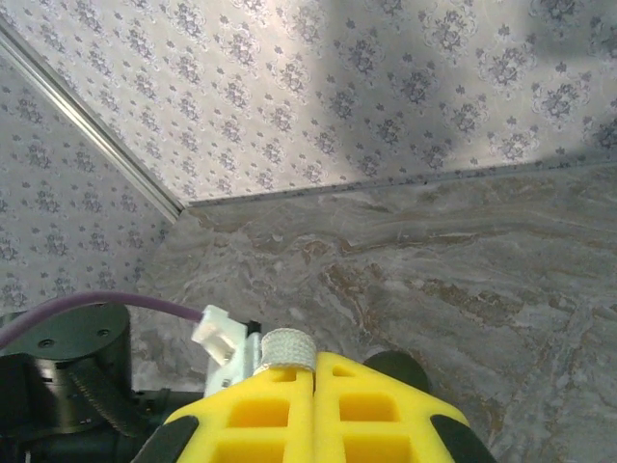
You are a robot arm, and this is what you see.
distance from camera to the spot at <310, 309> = 57.2 cm
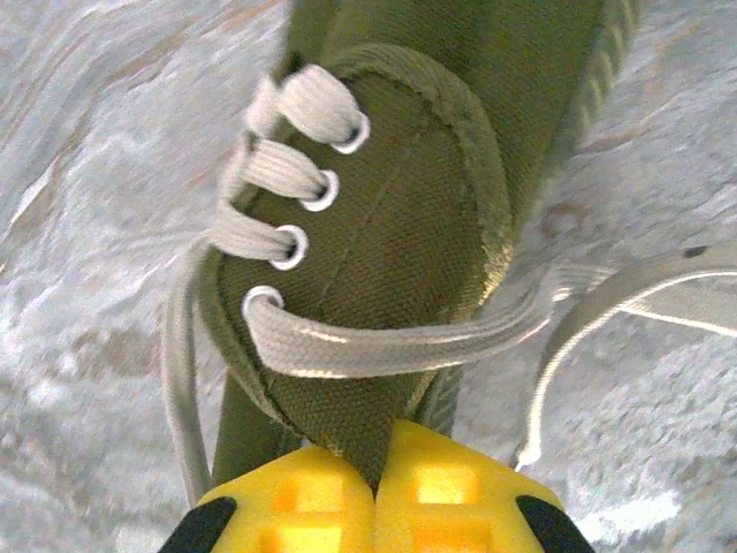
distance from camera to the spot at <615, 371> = 14.9 cm
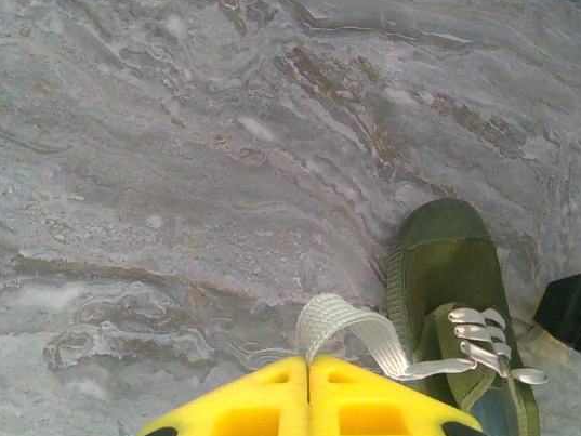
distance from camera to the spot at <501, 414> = 29.6 cm
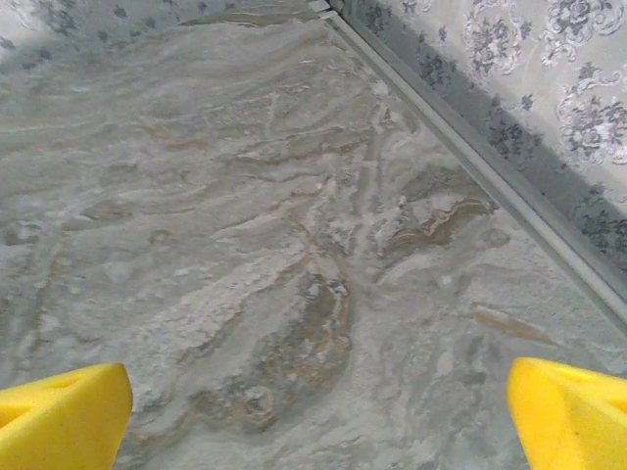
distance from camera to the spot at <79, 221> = 28.7 cm
